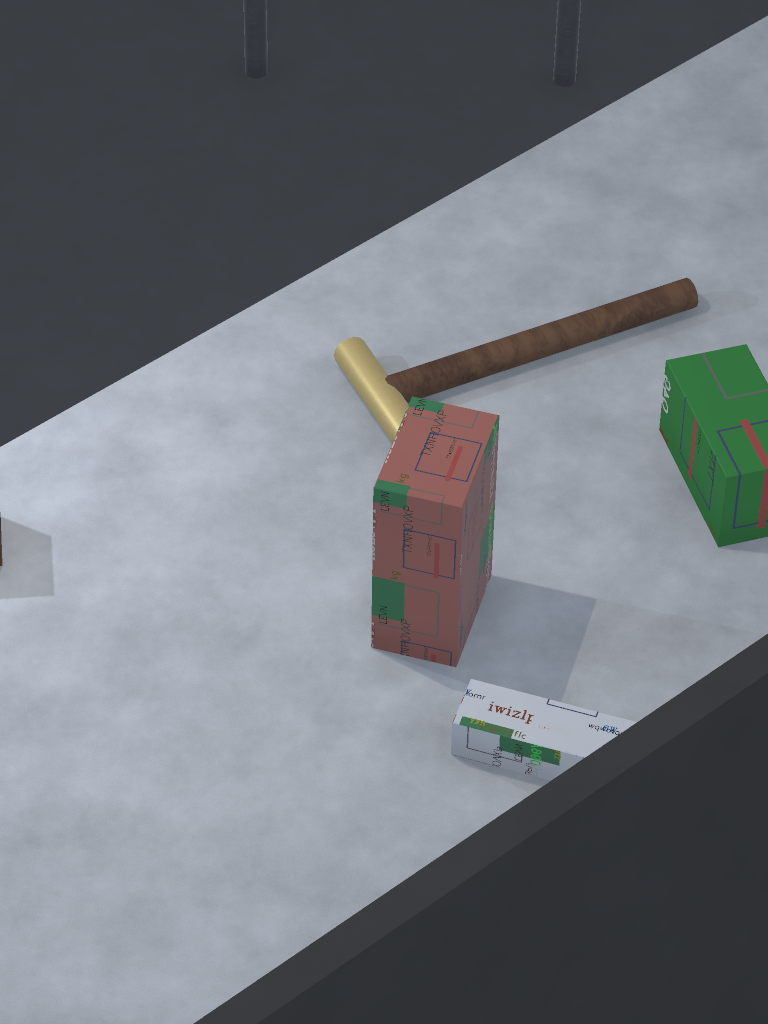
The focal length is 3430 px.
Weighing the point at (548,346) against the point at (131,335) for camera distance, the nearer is the point at (548,346).
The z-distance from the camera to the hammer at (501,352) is 2.6 m.
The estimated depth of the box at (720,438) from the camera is 2.5 m.
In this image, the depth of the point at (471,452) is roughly 2.4 m.
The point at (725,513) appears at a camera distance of 2.5 m.
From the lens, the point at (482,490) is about 2.4 m away.
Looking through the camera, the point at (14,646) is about 2.5 m away.
